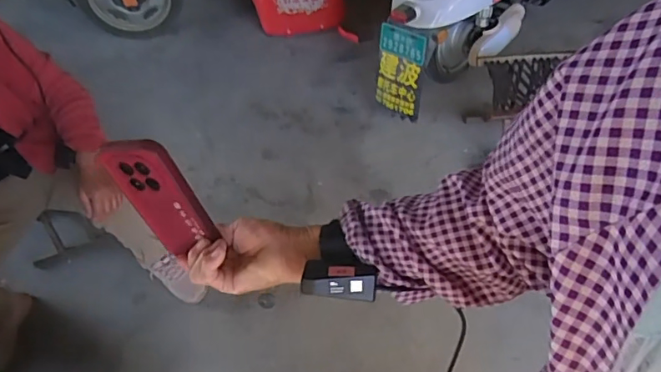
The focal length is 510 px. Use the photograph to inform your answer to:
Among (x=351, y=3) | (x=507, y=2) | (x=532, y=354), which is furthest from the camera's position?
(x=351, y=3)

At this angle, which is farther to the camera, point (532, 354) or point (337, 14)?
point (337, 14)

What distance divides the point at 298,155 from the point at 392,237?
4.214 ft

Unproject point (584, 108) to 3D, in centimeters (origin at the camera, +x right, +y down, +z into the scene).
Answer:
(12.6, -3.8, 25.4)

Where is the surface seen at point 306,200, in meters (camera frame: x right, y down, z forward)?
(-0.080, 0.049, 1.707)

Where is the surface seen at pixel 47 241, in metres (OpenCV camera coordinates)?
(-0.902, 0.177, 1.625)

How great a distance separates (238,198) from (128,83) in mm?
707

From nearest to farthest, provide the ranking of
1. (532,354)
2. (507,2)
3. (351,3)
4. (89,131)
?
1. (89,131)
2. (532,354)
3. (507,2)
4. (351,3)

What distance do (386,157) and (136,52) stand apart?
1157mm

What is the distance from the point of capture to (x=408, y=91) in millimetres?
1665

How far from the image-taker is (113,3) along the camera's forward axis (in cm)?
199.2

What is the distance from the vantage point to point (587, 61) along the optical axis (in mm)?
257

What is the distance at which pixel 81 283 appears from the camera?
4.975 ft

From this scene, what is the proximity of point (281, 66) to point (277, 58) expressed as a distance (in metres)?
0.049

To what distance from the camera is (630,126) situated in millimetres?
228

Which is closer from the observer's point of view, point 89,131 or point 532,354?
point 89,131

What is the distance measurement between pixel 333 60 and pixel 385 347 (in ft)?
3.797

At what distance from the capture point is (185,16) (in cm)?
217.0

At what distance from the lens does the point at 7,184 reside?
123.8 centimetres

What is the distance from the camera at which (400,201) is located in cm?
49.7

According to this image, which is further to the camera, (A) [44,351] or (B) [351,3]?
(B) [351,3]

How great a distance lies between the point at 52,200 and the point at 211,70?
89.0 cm

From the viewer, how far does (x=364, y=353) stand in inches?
52.37
